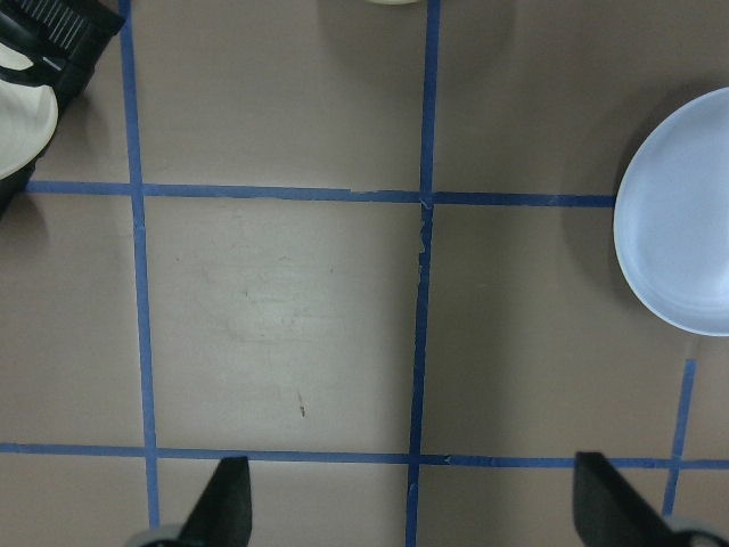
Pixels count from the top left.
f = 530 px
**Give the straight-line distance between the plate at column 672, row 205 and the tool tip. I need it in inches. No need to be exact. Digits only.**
15

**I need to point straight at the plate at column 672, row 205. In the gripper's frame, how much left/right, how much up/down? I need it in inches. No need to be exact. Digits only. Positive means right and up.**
[9, 3]

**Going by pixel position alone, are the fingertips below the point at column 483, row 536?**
no

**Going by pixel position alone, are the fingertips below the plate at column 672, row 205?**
yes

